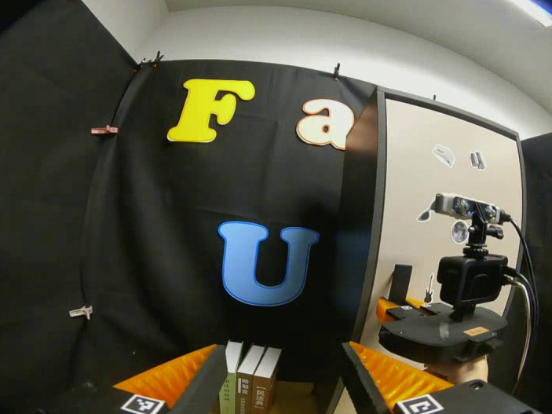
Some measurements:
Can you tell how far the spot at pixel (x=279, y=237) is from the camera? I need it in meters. 0.801 m.
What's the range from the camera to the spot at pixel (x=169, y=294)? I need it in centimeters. 74.9 cm.
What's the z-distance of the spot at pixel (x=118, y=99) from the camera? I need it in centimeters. 81.0 cm.
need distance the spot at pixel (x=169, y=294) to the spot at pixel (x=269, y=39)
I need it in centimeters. 135.3 cm.
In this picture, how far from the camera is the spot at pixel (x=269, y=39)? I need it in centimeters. 100.0 cm.
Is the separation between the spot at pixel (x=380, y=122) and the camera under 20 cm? No.
